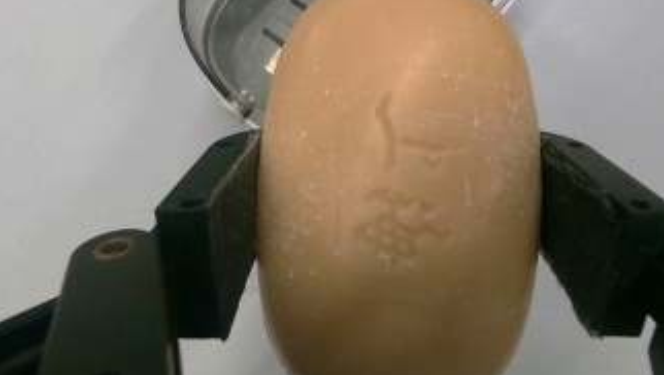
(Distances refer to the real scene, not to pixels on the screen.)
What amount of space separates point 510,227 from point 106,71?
19.2 cm

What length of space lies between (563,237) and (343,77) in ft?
0.170

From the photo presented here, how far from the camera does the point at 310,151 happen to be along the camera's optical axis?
3.11 inches

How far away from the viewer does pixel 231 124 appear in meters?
0.198

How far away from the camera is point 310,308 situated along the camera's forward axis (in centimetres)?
7.9

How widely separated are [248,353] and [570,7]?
8.07 inches

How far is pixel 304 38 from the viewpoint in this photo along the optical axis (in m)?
0.086

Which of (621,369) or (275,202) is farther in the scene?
(621,369)

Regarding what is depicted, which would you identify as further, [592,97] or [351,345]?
[592,97]

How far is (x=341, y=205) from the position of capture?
0.076 meters

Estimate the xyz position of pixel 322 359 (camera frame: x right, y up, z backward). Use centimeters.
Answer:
(-0.1, -3.0, -8.0)

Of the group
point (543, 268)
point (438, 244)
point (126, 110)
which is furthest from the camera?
point (126, 110)

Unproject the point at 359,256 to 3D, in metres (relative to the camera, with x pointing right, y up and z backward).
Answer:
(0.005, -0.012, -0.076)

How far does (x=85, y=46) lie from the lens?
0.207 metres

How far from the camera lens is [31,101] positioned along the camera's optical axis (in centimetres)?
20.6

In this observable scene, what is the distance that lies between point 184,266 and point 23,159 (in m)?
0.171

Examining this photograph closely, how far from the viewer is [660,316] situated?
0.223 feet
